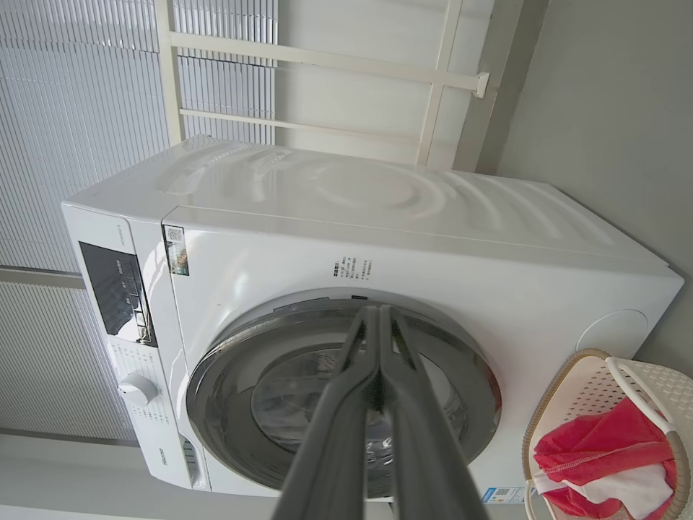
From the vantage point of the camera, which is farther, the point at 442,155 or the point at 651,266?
the point at 442,155

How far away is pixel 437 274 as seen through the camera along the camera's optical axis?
1.460ft

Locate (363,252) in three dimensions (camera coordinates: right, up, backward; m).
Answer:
(0.020, 0.009, -0.435)

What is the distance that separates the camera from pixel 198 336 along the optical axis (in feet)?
1.652

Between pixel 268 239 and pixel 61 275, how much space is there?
71.48 inches

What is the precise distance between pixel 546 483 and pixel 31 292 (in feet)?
7.404

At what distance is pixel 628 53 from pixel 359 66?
0.760 metres

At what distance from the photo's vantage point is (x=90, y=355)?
194.8 cm

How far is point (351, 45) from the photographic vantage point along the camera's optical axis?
128.6 centimetres

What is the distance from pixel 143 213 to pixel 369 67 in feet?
3.248

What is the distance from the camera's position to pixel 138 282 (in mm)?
464

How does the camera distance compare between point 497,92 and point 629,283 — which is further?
point 497,92

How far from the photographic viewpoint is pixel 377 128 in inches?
55.05

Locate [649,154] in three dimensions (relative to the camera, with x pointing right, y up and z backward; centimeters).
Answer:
(50.7, 17.8, -56.9)

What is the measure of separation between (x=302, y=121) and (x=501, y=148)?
732 millimetres

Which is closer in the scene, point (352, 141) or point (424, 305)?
point (424, 305)

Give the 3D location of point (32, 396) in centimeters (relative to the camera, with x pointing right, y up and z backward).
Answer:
(-188.1, -81.5, -210.4)

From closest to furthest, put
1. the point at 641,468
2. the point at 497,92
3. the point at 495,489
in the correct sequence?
the point at 641,468, the point at 495,489, the point at 497,92

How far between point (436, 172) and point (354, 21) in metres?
0.778

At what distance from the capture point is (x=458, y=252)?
1.434ft

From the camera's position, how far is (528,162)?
0.979m

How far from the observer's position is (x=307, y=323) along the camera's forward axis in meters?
0.444

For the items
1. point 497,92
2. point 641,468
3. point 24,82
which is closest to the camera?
point 641,468
